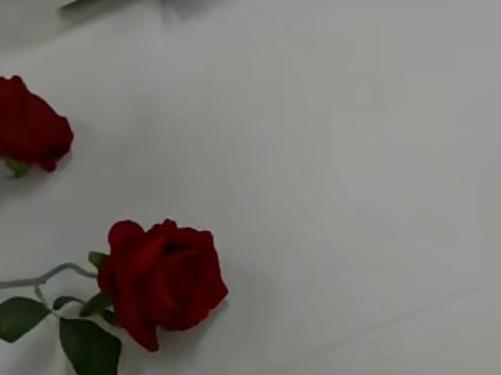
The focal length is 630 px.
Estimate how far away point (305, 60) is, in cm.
56.4
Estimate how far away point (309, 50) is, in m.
0.57
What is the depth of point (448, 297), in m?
0.41
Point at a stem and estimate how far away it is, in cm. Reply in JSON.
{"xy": [44, 278], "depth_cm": 49.9}
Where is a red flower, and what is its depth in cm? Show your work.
Pixel: (167, 274)
Endpoints: (130, 222), (194, 325)
Apparent span = √((194 - 130)² + (325 - 222)²) = 121 px
Actual span ≈ 8.2 cm
Distance = focal length × actual span / apparent span = 630 × 8.2 / 121 = 42.7 cm
